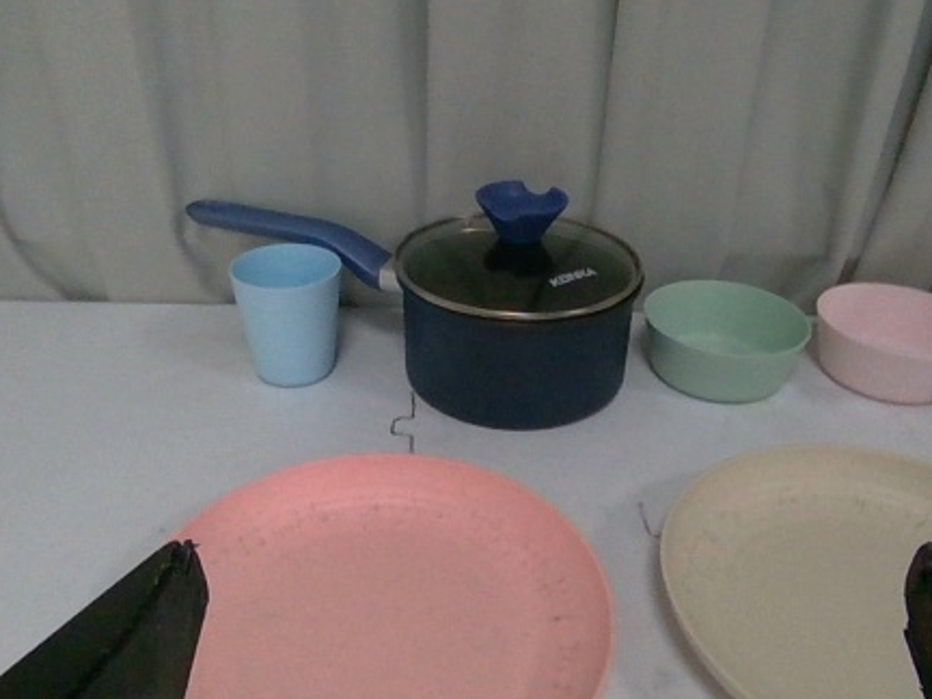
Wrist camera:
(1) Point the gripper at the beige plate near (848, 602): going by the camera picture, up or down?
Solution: down
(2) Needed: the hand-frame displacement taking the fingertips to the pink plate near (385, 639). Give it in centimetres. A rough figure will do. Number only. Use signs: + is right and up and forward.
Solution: (-4, -25, 22)
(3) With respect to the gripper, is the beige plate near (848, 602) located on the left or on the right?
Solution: right
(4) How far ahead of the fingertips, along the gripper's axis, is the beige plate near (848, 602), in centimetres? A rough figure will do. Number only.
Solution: 24
